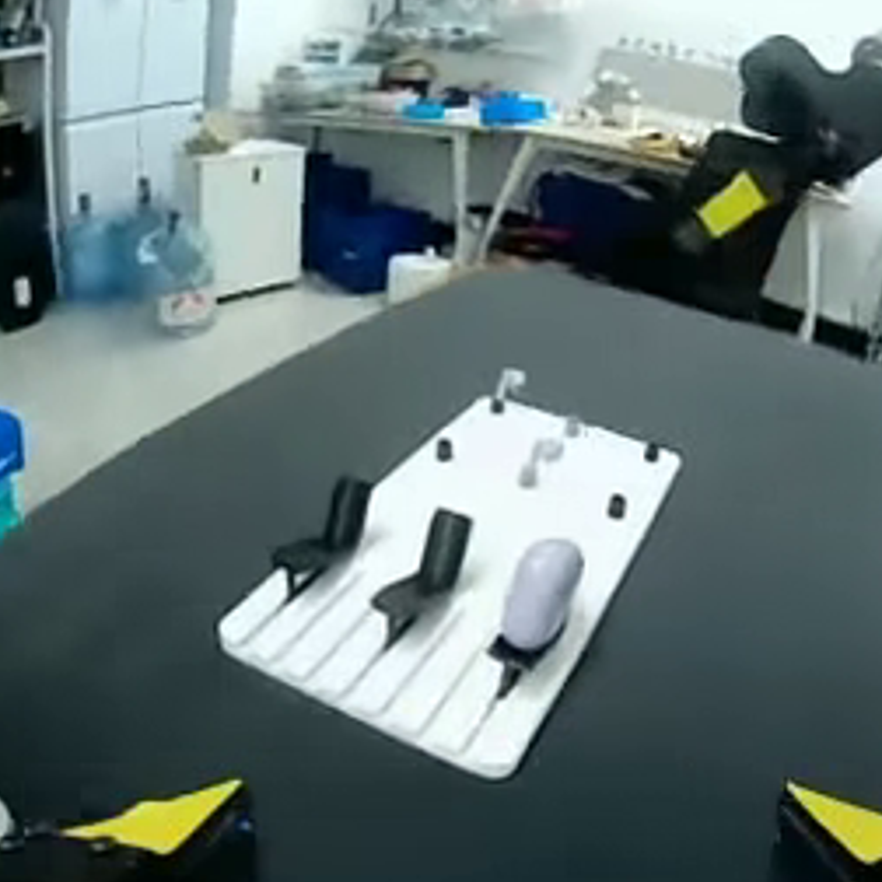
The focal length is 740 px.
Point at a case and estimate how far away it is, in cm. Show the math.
Pixel: (544, 593)
Endpoints: (519, 660), (559, 541)
Apparent size = √((559 - 519)² + (660 - 541)²) = 126 px
True size ≈ 5.5 cm
Distance = focal length · true size / apparent size = 740 · 5.5 / 126 = 32.3 cm
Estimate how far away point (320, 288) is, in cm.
298.2
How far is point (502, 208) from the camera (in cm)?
278.4
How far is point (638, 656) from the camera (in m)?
0.367
